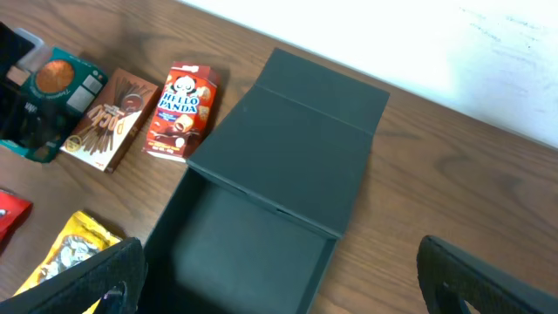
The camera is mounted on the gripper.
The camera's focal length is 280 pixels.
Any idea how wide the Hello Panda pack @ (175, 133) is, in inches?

2.9 in

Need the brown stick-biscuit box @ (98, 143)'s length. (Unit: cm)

14.6 cm

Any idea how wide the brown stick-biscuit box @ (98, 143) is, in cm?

8.0 cm

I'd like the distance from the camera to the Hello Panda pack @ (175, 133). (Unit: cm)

39.1 cm

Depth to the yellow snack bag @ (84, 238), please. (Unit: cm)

37.4 cm

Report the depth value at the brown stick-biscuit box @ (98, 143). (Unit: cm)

40.8 cm

